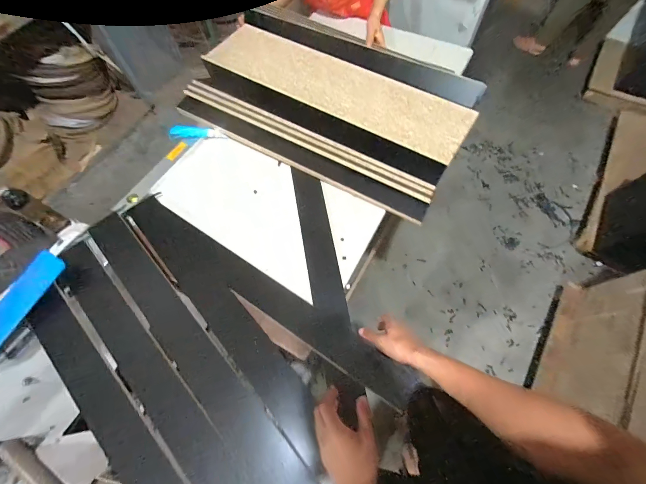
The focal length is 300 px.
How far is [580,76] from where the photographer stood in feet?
6.20

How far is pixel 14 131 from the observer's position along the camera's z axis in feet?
5.40

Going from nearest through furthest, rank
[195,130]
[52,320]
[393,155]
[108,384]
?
[108,384], [52,320], [393,155], [195,130]

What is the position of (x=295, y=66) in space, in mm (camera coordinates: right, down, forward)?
(-90, -584, 993)

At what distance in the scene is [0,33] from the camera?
1472 millimetres

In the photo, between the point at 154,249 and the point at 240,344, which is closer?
the point at 240,344

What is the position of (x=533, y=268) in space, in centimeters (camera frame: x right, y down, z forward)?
(109.0, 13.9, 153.9)

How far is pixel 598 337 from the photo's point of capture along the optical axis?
1.08 metres

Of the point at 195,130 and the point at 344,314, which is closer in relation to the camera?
the point at 344,314

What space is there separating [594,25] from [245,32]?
2247 millimetres

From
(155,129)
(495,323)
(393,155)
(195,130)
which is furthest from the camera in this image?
(155,129)

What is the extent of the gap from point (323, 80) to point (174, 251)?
0.70 metres

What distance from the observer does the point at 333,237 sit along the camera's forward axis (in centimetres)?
83.0

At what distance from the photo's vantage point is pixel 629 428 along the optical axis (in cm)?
84.6

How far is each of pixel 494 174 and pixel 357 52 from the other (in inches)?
45.54

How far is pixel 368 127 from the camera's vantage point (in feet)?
2.96

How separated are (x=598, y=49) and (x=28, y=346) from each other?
3070mm

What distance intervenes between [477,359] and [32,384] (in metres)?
1.62

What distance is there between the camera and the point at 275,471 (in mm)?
552

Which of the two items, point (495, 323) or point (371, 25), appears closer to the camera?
point (371, 25)

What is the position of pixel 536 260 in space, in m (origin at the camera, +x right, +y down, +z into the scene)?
(1.111, 0.097, 1.549)

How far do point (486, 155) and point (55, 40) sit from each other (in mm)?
2553

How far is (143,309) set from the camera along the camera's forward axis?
27.01 inches
